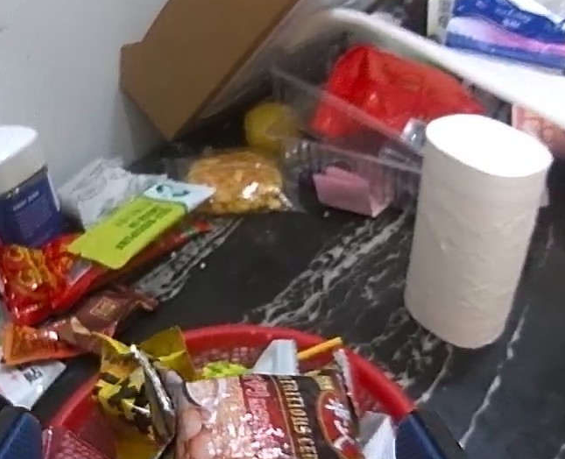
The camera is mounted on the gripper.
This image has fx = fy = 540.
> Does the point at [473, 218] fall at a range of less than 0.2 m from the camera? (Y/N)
N
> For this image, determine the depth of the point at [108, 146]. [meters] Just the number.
0.546
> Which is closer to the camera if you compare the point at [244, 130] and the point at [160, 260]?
point at [160, 260]
